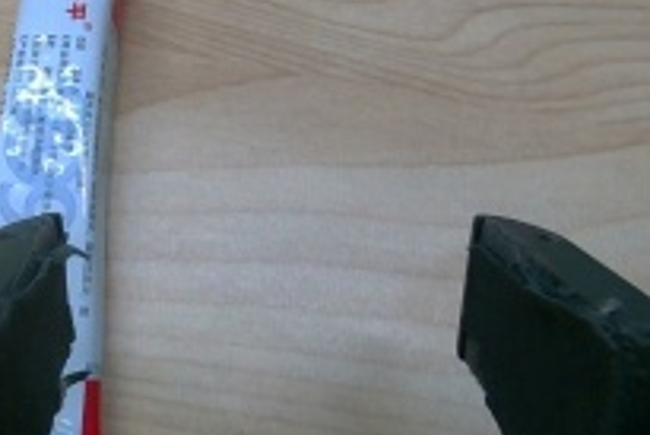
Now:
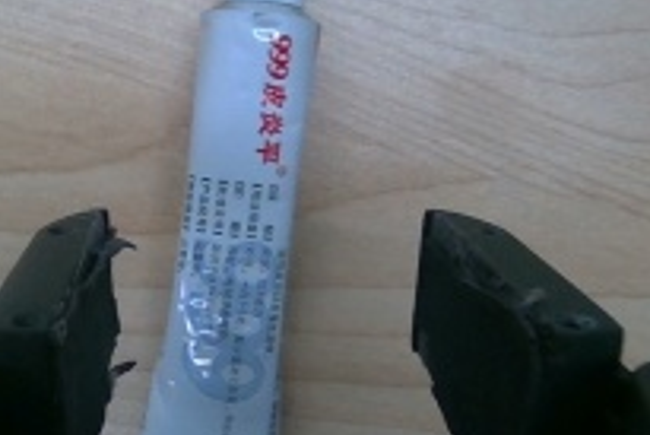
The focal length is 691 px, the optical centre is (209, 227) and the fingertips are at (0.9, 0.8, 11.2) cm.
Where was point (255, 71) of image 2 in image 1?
out of view
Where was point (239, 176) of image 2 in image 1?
[50, 30]
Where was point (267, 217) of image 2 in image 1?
[76, 63]
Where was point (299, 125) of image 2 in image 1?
out of view
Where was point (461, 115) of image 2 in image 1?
[265, 28]
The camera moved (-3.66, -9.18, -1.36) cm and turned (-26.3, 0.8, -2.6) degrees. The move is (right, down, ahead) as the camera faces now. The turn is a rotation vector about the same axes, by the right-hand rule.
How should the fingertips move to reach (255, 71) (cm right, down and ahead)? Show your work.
Same point in image 1: out of view, so can't triangulate
Estimated depth: about 11.9 cm
Right of the camera = (x - centre x) * depth / focal length = (255 - 209) * 11.9 / 691 = 0.8 cm
Down from the camera = (y - centre y) * depth / focal length = (71 - 227) * 11.9 / 691 = -2.7 cm
From the fingertips = (right, down, depth) - fingertips = (0.8, -2.7, 11.9) - (0.9, 0.8, 11.2) = (-0.1, -3.5, 0.7) cm
Would closing now pinch that exact spot? no
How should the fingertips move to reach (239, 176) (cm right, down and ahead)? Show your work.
Same point in image 1: (50, 30)
Lens distortion: small
With the camera's turn undone = (50, 30) rotated by (26.3, -0.8, 2.6) degrees = (10, -413)
Disparity in y = -413 - 176 = -589 px
Pixels from centre = -413 - 227 = -640 px
Depth = (focal length * move down - pixels from centre * move ahead) / disparity = (691 * (-9.18) - (-640) * (-1.36)) / (-589) = (-6343.38 - 870.4) / (-589) = -7213.78 / (-589) = 12.2 cm
Right of the camera = (x - centre x) * depth / focal length = (239 - 209) * 12.2 / 691 = 0.5 cm
Down from the camera = (y - centre y) * depth / focal length = (176 - 227) * 12.2 / 691 = -0.9 cm
From the fingertips = (right, down, depth) - fingertips = (0.5, -0.9, 12.2) - (0.9, 0.8, 11.2) = (-0.4, -1.7, 1.0) cm
Would closing now pinch that exact spot? maybe
